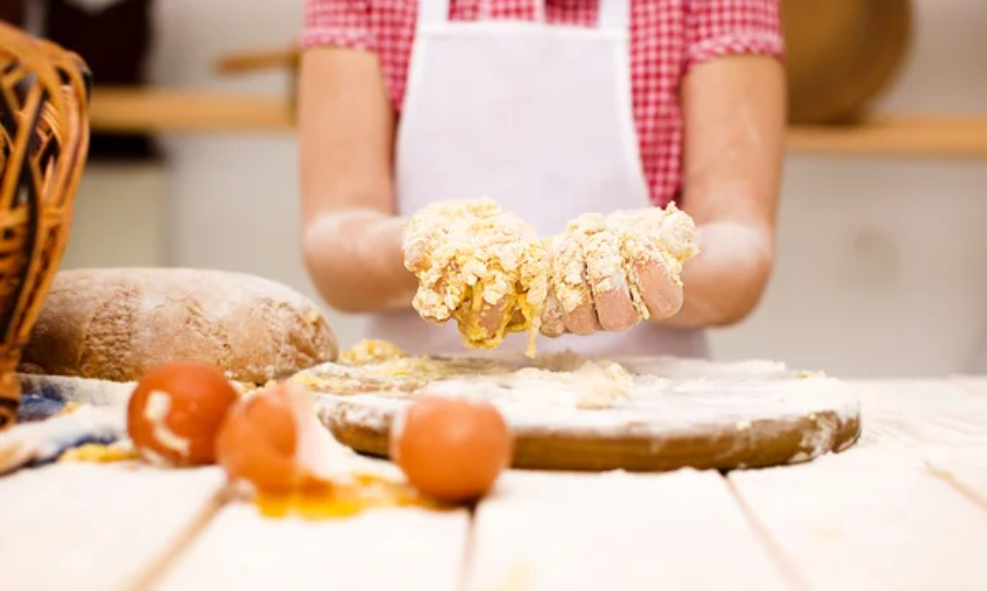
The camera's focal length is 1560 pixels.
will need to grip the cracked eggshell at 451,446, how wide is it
5 cm
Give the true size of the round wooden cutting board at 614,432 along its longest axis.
28 cm
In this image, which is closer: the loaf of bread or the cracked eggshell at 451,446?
the cracked eggshell
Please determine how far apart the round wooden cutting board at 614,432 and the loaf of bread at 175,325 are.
31 cm
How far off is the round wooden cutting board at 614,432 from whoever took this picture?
73 cm
